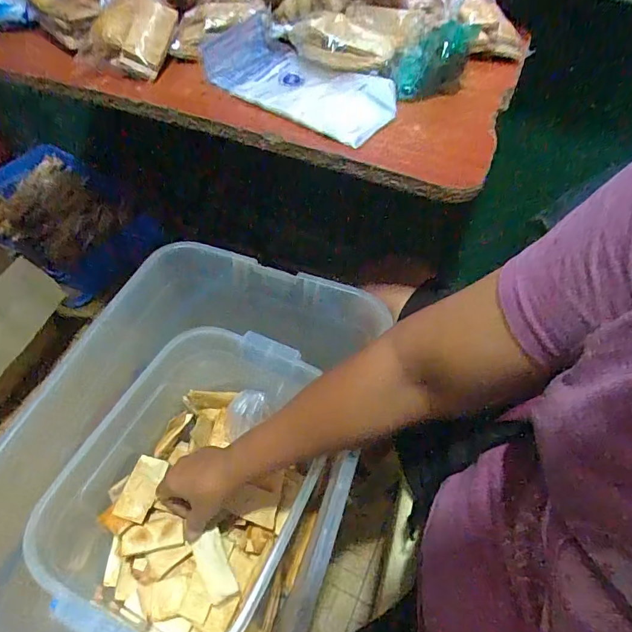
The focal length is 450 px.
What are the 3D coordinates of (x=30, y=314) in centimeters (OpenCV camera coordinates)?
(-61.3, -0.3, 92.4)

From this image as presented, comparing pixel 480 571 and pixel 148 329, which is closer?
pixel 480 571

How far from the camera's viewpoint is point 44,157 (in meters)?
1.322

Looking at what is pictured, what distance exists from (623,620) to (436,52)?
0.515m

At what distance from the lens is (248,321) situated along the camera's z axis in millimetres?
646

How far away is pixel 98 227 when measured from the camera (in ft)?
4.175

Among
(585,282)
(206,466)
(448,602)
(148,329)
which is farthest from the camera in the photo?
(148,329)

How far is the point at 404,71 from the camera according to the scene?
49.1 centimetres

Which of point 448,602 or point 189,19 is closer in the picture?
point 448,602

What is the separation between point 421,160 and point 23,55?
522 mm

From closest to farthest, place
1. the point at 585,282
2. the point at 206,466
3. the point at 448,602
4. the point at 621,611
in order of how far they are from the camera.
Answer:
the point at 621,611
the point at 585,282
the point at 448,602
the point at 206,466

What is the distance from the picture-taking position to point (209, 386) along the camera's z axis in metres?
0.686

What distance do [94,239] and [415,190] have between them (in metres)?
1.165

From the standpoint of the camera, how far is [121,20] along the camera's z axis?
47.8cm

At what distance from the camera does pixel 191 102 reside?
0.468 m

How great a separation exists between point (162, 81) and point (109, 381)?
1.179 feet

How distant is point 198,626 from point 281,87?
0.598 metres

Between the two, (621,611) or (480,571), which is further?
(480,571)

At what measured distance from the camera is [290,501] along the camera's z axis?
57.8 centimetres

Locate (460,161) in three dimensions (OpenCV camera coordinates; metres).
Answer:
(0.135, -0.145, 0.443)

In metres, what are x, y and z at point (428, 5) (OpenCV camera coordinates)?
(0.129, -0.361, 0.553)

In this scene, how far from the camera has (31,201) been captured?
1203mm

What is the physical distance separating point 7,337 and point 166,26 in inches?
27.34
